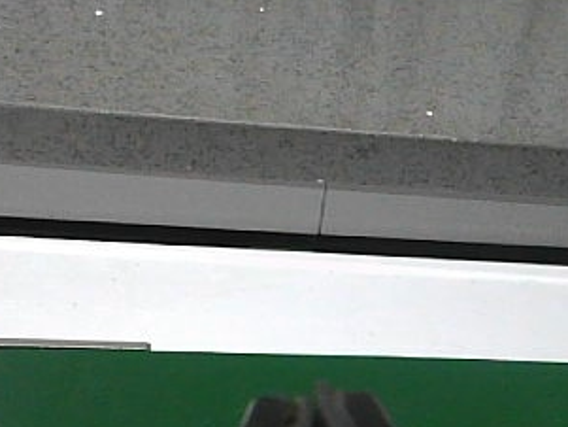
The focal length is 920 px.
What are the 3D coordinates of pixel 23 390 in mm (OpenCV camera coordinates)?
(-112, 76, 399)

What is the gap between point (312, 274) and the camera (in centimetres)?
60.4

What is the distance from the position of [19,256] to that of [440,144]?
275mm

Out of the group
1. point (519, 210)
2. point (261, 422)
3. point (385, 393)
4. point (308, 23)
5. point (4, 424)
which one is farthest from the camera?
point (308, 23)

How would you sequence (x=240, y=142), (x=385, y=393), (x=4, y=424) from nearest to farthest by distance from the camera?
(x=4, y=424) → (x=385, y=393) → (x=240, y=142)

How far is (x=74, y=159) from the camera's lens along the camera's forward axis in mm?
582

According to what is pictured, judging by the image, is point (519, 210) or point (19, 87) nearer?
point (19, 87)

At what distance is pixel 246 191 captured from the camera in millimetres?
603

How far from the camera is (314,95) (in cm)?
60.9

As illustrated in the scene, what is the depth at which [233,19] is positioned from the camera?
0.705m

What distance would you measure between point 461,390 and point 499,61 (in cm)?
33.3

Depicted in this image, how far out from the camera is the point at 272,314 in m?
0.566

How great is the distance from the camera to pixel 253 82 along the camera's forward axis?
0.616 metres

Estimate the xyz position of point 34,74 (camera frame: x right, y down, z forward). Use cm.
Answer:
(-15.7, -8.7, 59.4)

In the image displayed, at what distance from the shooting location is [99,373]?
16.23 inches

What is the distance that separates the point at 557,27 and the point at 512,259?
8.70 inches

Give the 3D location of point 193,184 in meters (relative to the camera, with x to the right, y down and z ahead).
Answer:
(-0.058, -0.019, 0.599)

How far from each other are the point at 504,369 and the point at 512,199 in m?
0.191

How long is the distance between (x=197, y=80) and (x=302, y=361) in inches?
9.73

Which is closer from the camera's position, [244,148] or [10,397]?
[10,397]

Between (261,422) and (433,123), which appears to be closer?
(261,422)

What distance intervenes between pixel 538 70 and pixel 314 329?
0.269 m

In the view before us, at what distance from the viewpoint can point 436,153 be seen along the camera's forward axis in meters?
0.582
